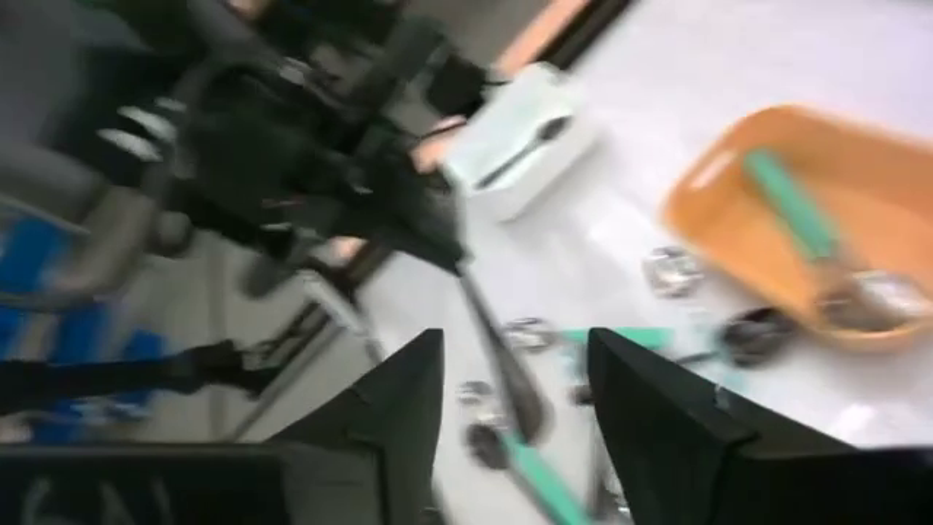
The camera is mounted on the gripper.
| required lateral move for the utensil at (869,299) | right |
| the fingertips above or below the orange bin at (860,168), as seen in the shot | below |
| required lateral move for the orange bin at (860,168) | right |
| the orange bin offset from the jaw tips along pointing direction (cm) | 29.2 |
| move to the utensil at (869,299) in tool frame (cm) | 29.6 right, 9.4 down, 23.0 forward |
